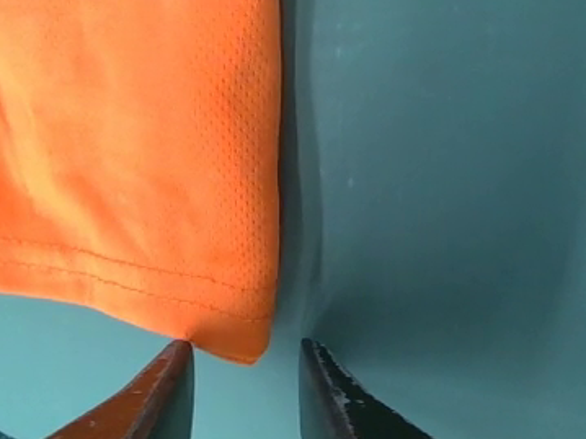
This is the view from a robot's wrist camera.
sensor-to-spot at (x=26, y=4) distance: 147mm.
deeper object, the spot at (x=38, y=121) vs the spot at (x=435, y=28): The spot at (x=38, y=121).
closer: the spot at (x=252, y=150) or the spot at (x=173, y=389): The spot at (x=173, y=389).
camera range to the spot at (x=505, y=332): 126mm.
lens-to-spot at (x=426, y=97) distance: 118mm.
